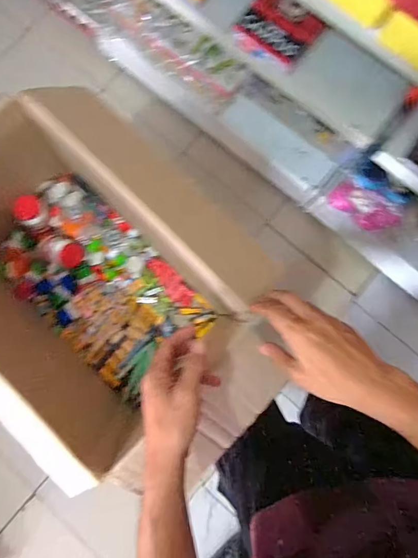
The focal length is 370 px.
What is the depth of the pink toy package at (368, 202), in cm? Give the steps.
Opposite edges: (334, 187), (393, 226)
Actual size ≈ 21.0 cm
Size in pixels = √((393 - 334)² + (226 - 187)²) = 71 px
Depth = focal length × actual size / size in pixels = 370 × 21.0 / 71 = 109.4 cm
